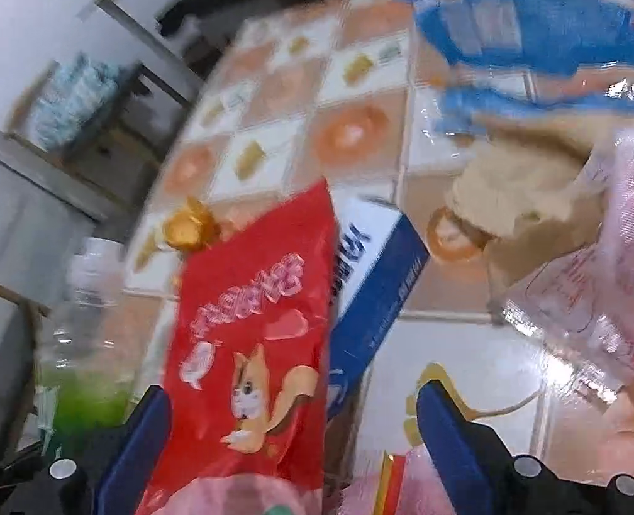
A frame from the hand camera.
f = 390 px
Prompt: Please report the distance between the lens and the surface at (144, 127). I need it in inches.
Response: That's 64.1 in.

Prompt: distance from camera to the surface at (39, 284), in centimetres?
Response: The camera is 151.7 cm from the surface at (39, 284).

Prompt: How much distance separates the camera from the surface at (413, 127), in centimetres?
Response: Close to 26.4 cm.

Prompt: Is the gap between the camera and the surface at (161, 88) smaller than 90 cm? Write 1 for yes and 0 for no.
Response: 0

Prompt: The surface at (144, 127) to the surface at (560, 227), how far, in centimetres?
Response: 184.3 cm

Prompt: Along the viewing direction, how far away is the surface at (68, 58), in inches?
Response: 49.5 in.

